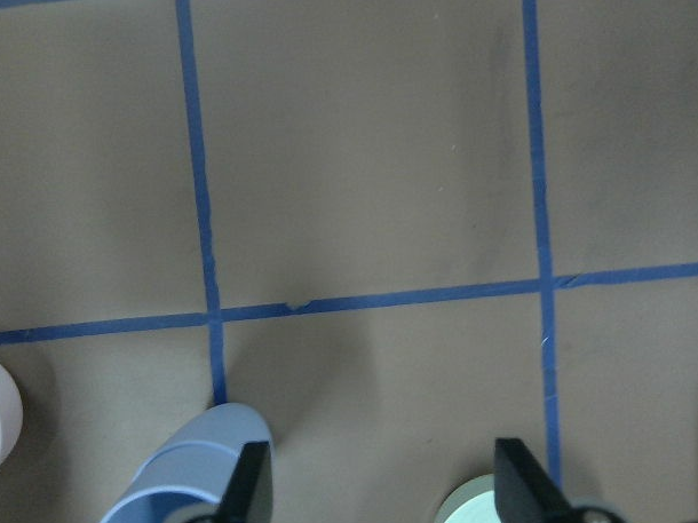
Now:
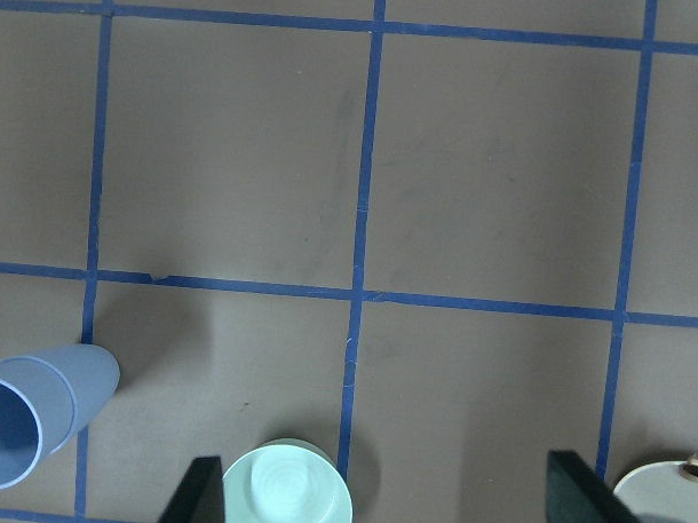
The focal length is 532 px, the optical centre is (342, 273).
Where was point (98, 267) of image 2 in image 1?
[221, 305]
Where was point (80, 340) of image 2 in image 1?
[213, 400]
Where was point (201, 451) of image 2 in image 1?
[384, 506]
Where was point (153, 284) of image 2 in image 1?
[293, 315]
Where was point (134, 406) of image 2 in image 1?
[292, 467]
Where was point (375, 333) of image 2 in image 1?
[576, 327]
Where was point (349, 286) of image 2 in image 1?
[536, 275]
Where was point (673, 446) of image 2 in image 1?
out of view
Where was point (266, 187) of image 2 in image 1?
[414, 170]
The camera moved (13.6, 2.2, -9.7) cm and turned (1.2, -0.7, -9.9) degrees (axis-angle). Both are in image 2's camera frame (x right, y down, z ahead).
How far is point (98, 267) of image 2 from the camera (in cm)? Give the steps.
Match in image 1: (221, 305)
Lens distortion: small
With the camera's turn undone = (221, 305) rotated by (-1.2, 0.7, 9.9) degrees = (223, 295)
Disparity in x = 223 − 98 = 125 px
Pixels from centre = 223 − 342 = -119 px
Depth = (focal length × move right − pixels from centre × move ahead) / disparity = (532 × 13.6 − (-119) × (-9.7)) / 125 = (7235.2 − 1154.3) / 125 = 6080.9 / 125 = 48.6 cm
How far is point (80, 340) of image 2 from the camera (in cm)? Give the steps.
Match in image 1: (213, 400)
Lens distortion: small
With the camera's turn undone = (213, 400) rotated by (-1.2, 0.7, 9.9) degrees = (198, 388)
Disparity in x = 198 − 80 = 118 px
Pixels from centre = 198 − 342 = -144 px
Depth = (focal length × move right − pixels from centre × move ahead) / disparity = (532 × 13.6 − (-144) × (-9.7)) / 118 = (7235.2 − 1396.8) / 118 = 5838.4 / 118 = 49.5 cm
